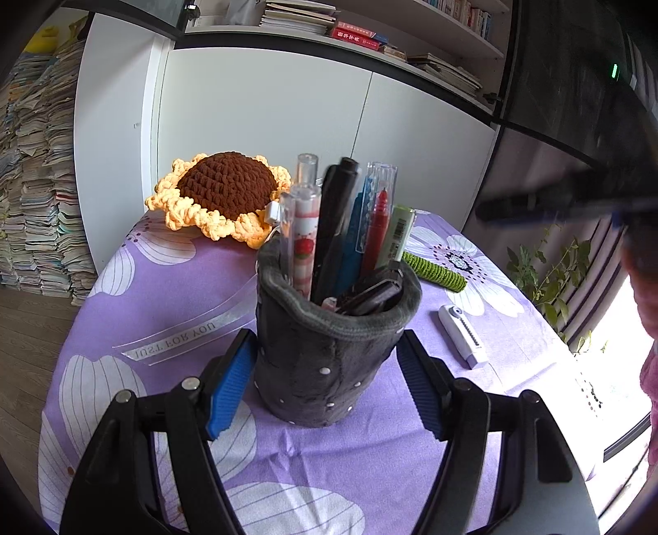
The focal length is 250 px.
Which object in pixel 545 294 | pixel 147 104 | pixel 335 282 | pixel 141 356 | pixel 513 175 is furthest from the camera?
pixel 513 175

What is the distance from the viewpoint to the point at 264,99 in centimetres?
48.9

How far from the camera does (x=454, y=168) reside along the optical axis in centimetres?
73.9

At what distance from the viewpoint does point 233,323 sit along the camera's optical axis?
0.186 meters

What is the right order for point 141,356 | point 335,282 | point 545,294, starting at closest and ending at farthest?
point 335,282, point 141,356, point 545,294

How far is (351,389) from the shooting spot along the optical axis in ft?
0.353

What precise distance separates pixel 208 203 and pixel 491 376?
34.0 centimetres

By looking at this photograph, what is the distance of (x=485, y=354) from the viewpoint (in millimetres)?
197

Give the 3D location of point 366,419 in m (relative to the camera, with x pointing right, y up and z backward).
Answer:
(0.024, -0.099, -0.144)

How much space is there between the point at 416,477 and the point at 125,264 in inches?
12.34

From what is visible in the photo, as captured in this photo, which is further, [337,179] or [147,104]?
[147,104]

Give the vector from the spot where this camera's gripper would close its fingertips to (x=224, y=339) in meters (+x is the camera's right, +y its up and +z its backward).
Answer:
(-0.079, -0.018, -0.042)

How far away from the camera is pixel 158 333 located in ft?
0.510

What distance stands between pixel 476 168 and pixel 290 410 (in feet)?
3.123

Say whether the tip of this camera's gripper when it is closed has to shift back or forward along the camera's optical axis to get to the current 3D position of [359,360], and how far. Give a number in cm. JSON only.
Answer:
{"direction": "back", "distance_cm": 4.1}

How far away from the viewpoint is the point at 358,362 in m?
0.091

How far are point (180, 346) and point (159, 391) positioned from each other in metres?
0.041

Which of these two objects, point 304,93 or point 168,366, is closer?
point 168,366

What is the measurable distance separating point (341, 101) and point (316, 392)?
647mm

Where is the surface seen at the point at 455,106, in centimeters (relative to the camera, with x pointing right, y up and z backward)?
(40.1, 52.4, -61.6)

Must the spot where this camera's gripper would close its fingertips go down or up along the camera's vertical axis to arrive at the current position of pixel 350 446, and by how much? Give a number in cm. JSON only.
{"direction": "down", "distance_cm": 7.3}

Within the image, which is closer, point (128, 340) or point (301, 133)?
point (128, 340)

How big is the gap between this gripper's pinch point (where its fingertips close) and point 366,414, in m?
0.068

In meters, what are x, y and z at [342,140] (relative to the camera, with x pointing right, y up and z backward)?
(0.031, 0.339, -0.604)

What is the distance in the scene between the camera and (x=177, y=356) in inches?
5.76

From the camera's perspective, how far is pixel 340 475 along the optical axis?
4.29 inches

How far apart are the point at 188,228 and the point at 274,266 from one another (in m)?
0.255
